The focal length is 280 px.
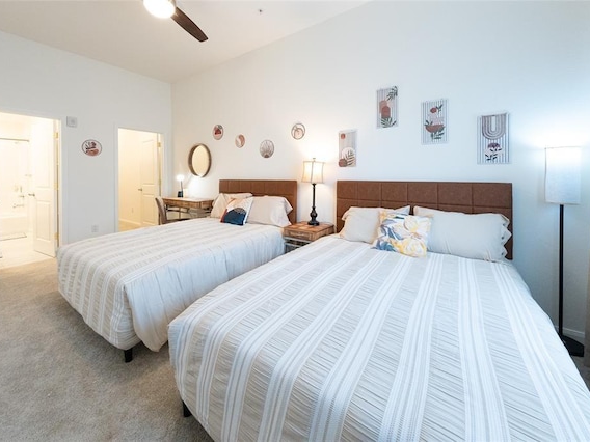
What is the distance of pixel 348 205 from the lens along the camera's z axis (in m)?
3.10

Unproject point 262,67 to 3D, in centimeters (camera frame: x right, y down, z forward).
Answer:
(-46, -211, 379)

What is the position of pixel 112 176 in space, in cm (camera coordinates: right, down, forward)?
(-302, -73, 444)

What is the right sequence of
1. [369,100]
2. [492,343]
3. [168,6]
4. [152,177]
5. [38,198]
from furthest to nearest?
1. [152,177]
2. [38,198]
3. [369,100]
4. [168,6]
5. [492,343]

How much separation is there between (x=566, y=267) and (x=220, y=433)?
2.71m

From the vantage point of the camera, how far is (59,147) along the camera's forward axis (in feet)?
12.7

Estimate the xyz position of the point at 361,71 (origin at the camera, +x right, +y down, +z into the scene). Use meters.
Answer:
(0.72, -1.62, 3.02)

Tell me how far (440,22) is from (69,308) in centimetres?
434

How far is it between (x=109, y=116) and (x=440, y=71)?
4658 mm

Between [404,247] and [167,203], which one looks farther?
[167,203]

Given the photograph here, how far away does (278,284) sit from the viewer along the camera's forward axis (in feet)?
5.12

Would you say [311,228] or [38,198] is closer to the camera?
[311,228]

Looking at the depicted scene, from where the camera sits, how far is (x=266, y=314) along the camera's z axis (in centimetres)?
123

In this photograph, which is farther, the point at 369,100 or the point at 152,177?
the point at 152,177

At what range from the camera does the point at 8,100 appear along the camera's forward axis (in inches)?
131

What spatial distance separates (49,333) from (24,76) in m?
3.49

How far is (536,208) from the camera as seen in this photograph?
232 cm

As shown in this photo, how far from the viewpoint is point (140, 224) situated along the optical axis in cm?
593

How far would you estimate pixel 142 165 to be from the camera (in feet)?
18.7

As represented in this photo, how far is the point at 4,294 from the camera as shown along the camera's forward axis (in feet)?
9.03

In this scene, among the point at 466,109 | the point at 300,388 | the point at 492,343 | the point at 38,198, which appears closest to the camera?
the point at 300,388

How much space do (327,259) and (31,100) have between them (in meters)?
4.45

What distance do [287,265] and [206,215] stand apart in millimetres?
3009
